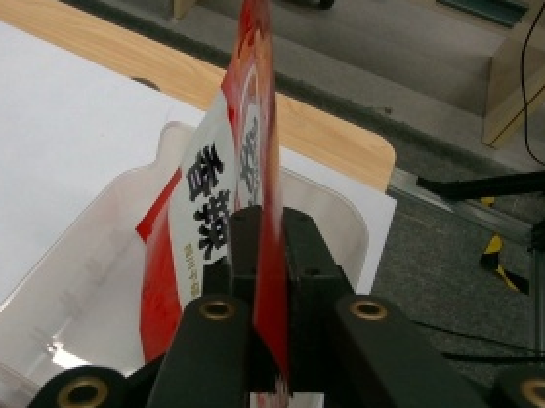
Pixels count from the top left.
Operator: If you stretched a string from the spot at pixel (141, 383) straight to the spot at pixel (493, 319), how long would it be?
Robot: 1189 mm.
Operator: Is the spot at pixel (137, 287) more distant from the camera than 500 mm? Answer yes or no.
Robot: No.
Operator: Tell me how much more distant the spot at pixel (493, 319) is than the spot at pixel (141, 383).
Robot: 1021 mm.
Operator: Determine whether the spot at pixel (372, 4) or the spot at pixel (53, 221) is closer to the camera.
Robot: The spot at pixel (53, 221).
Operator: How far is the spot at pixel (430, 163) from where the picture was taken?
Robot: 1339 mm.
Operator: Please tell me the depth of the spot at pixel (460, 190) as seen from the camera.
Robot: 1221 mm.
Operator: Estimate the true distance between the spot at pixel (460, 190) and the spot at pixel (372, 4).
Robot: 1017 mm.
